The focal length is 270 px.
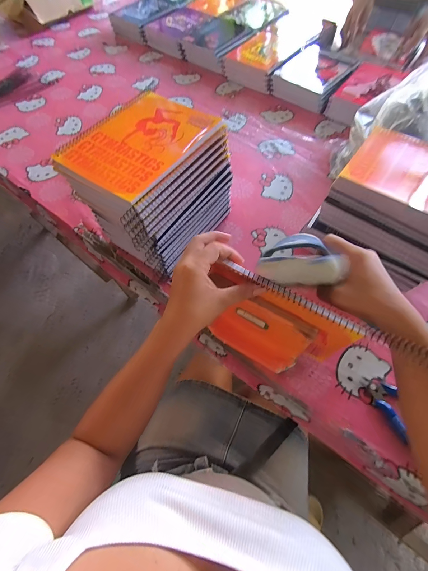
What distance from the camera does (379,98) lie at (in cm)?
55.2

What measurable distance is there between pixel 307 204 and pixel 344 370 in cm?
33.8

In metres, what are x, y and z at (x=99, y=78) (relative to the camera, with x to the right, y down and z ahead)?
(-0.356, -0.645, 0.828)

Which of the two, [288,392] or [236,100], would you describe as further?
[236,100]

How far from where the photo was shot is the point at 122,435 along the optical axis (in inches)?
12.09

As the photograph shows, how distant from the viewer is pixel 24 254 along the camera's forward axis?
5.411 feet

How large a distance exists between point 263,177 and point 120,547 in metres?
0.625

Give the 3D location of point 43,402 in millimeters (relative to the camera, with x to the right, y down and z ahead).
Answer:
(-811, 559, 1269)

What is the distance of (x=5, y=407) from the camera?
1211 mm

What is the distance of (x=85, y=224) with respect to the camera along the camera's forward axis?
544mm

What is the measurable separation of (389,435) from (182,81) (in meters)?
0.987

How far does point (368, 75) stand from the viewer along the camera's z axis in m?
0.696

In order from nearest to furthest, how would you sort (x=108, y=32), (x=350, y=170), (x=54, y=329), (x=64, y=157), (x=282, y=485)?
(x=64, y=157) < (x=350, y=170) < (x=282, y=485) < (x=108, y=32) < (x=54, y=329)

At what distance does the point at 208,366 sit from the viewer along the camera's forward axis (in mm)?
619

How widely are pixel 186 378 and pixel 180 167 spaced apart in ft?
1.470

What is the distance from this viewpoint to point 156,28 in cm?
87.4

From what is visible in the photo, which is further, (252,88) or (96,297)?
(96,297)

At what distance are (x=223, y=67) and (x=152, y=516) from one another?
1.018 metres

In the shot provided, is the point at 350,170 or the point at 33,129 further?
the point at 33,129

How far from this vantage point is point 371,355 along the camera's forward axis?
16.27 inches

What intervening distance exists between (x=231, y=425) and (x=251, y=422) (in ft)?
0.141

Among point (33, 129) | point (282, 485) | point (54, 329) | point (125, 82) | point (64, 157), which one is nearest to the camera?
point (64, 157)

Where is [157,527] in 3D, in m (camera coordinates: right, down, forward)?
(-0.042, 0.179, 0.197)
